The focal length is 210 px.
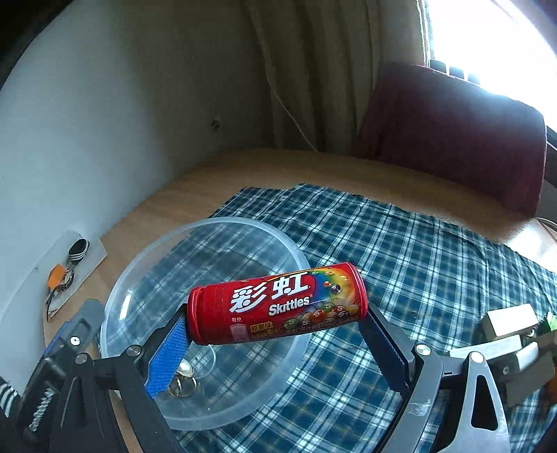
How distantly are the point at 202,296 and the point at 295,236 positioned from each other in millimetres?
172

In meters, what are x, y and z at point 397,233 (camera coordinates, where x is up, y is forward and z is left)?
(0.013, 0.232, -0.143)

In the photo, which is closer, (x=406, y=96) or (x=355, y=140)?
(x=406, y=96)

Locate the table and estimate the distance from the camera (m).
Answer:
[215,174], 0.447 m

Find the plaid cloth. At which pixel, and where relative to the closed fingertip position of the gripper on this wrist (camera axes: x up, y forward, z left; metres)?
[400, 244], offset (0.037, 0.092, -0.139)

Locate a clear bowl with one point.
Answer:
(146, 258)

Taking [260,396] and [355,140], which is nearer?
[260,396]

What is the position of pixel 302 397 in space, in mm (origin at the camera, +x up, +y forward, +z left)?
(-113, 128, -17)

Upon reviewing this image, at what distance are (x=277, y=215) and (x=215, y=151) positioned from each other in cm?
41.7

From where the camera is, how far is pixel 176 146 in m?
0.478

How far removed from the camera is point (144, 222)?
0.356m

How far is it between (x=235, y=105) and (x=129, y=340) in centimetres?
65.3

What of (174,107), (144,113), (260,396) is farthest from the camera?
(174,107)

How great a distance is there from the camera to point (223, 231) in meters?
0.287

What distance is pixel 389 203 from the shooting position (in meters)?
0.281

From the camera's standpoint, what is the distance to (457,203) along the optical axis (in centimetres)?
26.2

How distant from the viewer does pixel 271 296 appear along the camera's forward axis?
0.096m

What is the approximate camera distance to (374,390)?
121 millimetres

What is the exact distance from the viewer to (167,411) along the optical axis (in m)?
0.122

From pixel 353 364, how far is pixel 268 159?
435mm
